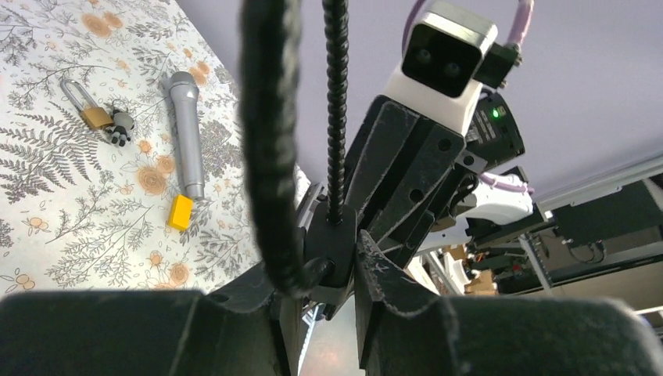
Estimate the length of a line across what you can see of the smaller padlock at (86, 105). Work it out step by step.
Real size: about 8.0 cm
Edge pixels: (64, 78), (104, 127)
Size in the image = sqrt((104 - 64)^2 + (127 - 78)^2) = 63 px
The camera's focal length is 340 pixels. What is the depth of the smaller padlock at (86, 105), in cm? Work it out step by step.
Depth = focal length * real size / size in the image = 340 * 8.0 / 63 = 43.2 cm
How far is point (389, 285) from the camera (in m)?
0.083
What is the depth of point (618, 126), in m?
0.689
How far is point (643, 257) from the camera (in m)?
4.165
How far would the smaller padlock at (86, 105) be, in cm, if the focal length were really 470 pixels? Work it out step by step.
Depth = focal length * real size / size in the image = 470 * 8.0 / 63 = 59.7 cm
